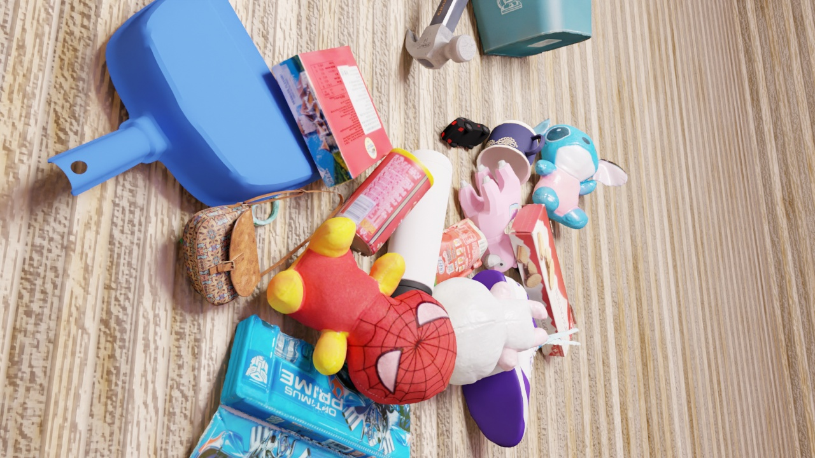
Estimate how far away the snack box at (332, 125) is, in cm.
68.1
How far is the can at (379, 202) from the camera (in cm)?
69.5
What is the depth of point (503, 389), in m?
0.81
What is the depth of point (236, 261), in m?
0.57
